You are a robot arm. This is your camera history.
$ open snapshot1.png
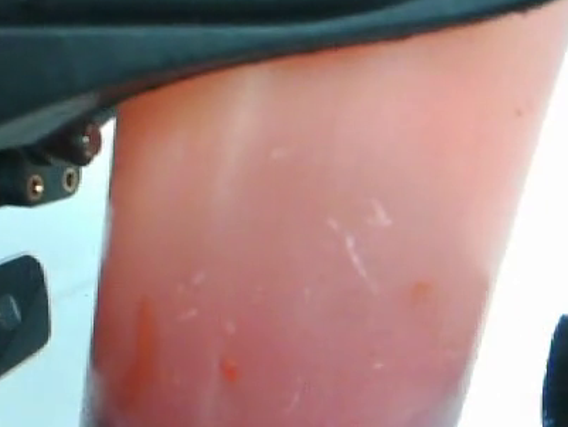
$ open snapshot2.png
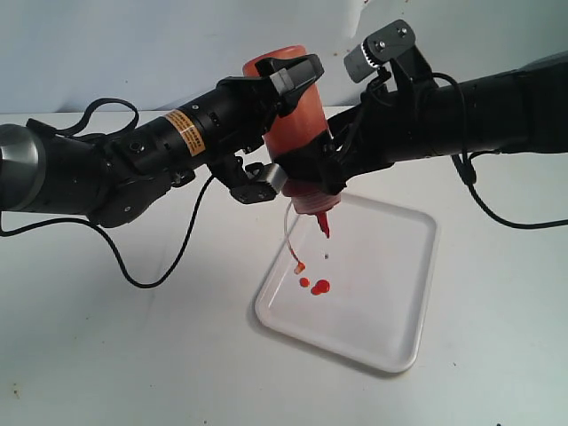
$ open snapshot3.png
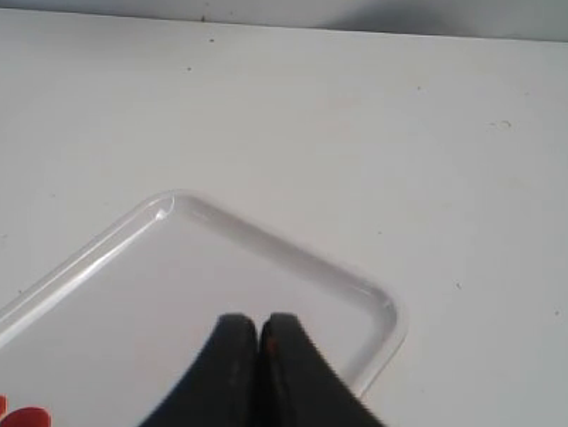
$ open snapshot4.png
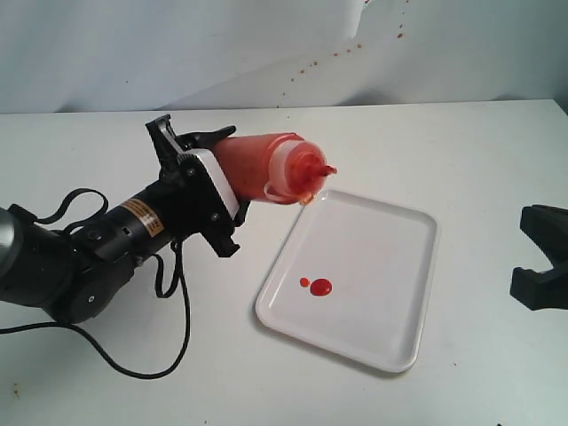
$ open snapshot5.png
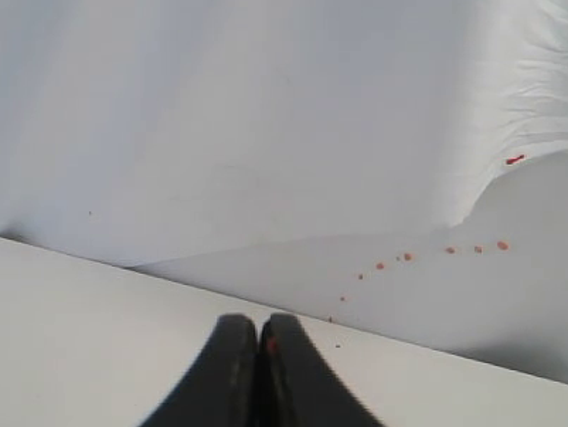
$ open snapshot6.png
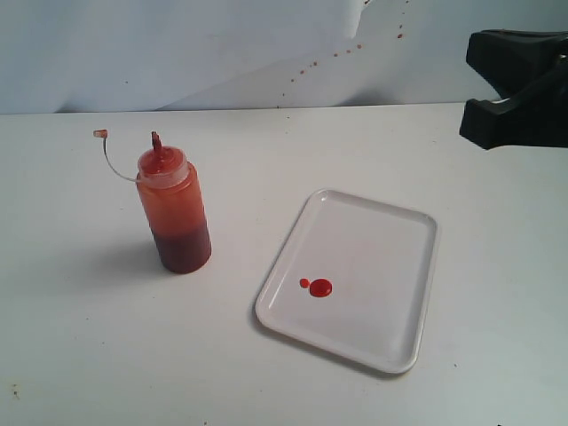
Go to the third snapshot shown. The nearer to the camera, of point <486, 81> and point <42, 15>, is point <486, 81>.
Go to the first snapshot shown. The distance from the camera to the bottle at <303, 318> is 9 cm.
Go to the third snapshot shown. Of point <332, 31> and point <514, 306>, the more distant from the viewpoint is point <332, 31>.
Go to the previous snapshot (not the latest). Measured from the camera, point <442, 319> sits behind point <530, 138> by 13 cm.
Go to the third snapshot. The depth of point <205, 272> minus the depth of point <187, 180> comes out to -7 cm.
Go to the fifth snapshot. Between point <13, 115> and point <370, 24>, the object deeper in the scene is point <13, 115>.
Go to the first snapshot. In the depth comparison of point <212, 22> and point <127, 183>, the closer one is point <212, 22>.
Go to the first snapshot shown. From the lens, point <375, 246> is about 9 cm away.
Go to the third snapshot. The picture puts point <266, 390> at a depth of 10 cm.
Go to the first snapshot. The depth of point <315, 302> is 9 cm.
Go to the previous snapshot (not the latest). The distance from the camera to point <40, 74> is 74 cm.
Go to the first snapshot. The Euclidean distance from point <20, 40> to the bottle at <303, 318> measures 5 cm.
